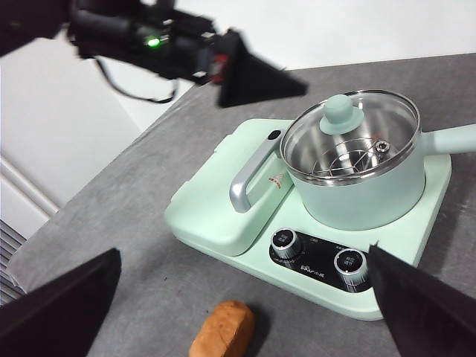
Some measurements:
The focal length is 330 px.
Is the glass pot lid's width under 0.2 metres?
yes
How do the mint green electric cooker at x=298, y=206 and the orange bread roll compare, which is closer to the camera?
The orange bread roll is nearer.
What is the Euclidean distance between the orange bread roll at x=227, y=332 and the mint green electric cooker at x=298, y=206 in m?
They're about 0.184 metres apart.
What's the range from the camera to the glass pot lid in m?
Depth: 0.380 metres.
